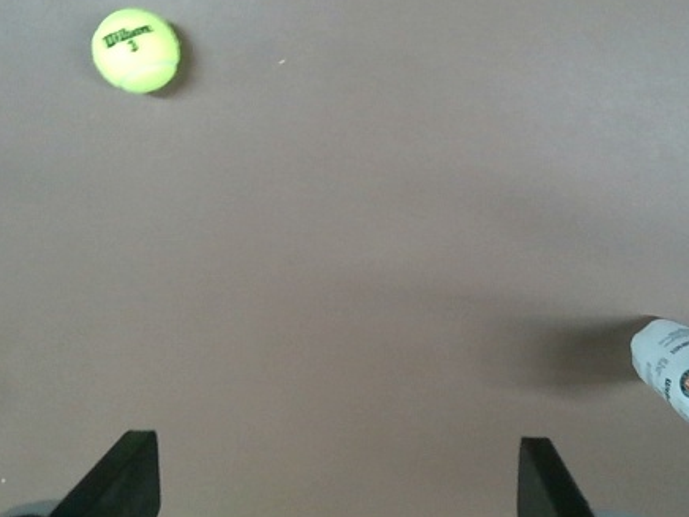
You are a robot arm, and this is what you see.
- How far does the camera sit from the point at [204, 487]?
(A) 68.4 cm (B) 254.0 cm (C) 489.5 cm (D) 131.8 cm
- A
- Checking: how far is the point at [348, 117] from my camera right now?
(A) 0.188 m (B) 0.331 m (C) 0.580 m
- C
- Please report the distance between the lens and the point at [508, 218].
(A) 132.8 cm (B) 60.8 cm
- B
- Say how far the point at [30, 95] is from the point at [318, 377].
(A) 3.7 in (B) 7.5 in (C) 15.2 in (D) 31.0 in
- C
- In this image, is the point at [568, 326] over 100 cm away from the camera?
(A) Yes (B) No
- B
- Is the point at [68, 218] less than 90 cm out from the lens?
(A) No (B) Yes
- B
